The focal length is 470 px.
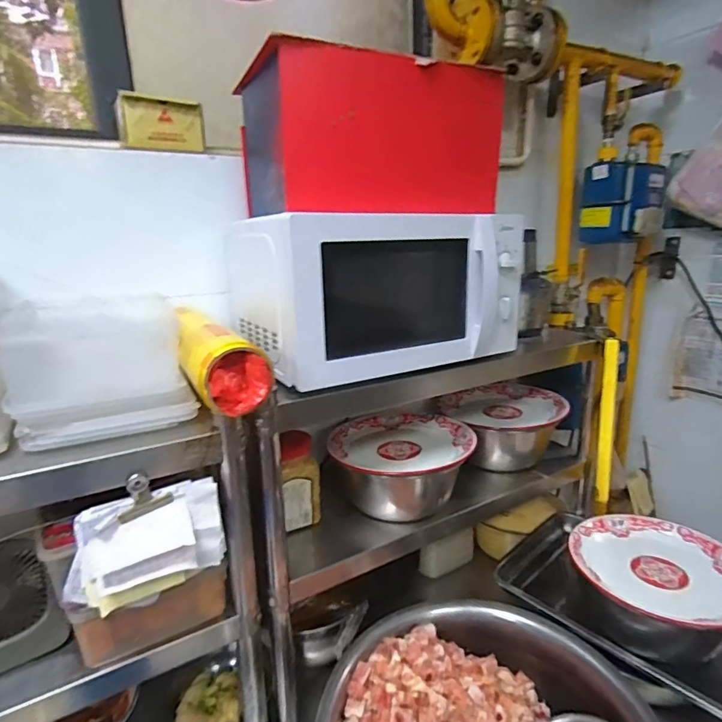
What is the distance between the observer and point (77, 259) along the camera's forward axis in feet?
3.22

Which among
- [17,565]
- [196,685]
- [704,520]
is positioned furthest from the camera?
[704,520]

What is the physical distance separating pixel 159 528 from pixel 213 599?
0.19 m

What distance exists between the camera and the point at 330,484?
3.136 ft

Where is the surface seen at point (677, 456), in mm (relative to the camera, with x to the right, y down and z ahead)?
(1016, 305, 1495)

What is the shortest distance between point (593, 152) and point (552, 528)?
3.234ft

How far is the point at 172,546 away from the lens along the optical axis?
0.56m

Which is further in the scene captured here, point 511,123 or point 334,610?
point 511,123

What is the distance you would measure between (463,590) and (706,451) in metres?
0.89

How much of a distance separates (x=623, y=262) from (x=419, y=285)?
1.09m

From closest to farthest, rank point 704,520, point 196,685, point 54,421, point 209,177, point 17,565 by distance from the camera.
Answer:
point 54,421
point 17,565
point 196,685
point 209,177
point 704,520

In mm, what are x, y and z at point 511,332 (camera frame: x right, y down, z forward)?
(272, -51, 840)

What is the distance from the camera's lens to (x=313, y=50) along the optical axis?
595 mm

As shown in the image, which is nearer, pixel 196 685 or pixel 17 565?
pixel 17 565

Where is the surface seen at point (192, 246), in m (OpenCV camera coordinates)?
(-0.400, -0.271, 1.106)

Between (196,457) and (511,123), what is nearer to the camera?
(196,457)

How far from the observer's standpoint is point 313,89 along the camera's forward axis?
0.62 metres

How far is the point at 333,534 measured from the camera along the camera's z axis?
93.5 cm

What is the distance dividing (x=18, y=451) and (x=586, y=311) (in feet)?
4.29

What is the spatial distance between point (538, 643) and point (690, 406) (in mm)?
1059

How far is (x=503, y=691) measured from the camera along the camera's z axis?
0.77 meters

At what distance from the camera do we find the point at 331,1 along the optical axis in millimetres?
982

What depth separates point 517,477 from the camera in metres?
1.04
